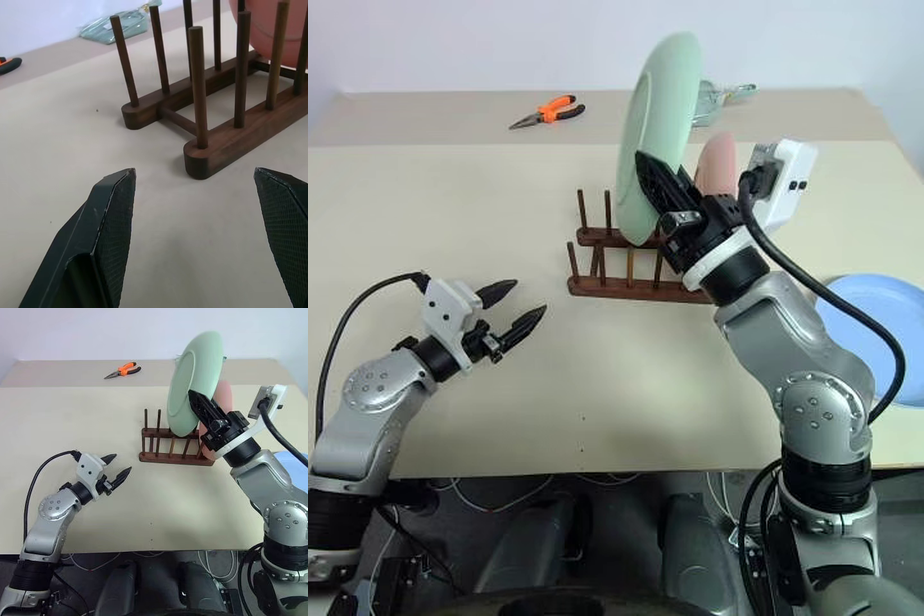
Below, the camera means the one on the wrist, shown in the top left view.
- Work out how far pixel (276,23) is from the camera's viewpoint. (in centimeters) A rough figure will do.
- The camera is 17 centimeters from pixel (276,23).
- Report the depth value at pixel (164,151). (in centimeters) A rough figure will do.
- It's about 22 centimeters away.
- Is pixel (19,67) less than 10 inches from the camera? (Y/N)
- N
